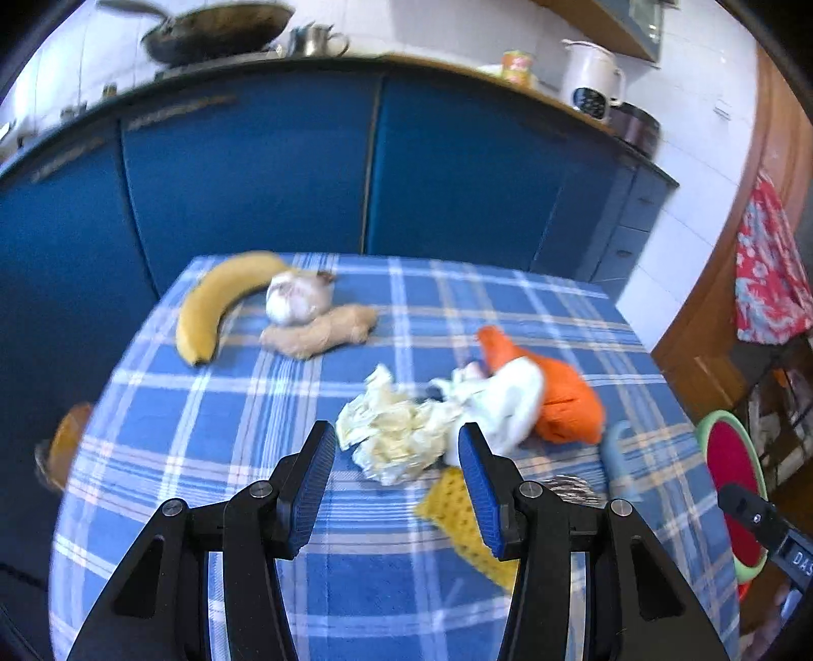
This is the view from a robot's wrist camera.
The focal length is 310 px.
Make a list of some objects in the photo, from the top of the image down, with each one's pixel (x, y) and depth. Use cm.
garlic bulb: [293, 298]; 23.3 cm
yellow banana: [201, 311]; 21.3 cm
ginger root: [351, 323]; 23.3 cm
orange cloth: [570, 410]; 15.9 cm
crumpled white paper: [396, 437]; 14.5 cm
yellow sponge cloth: [447, 504]; 14.9 cm

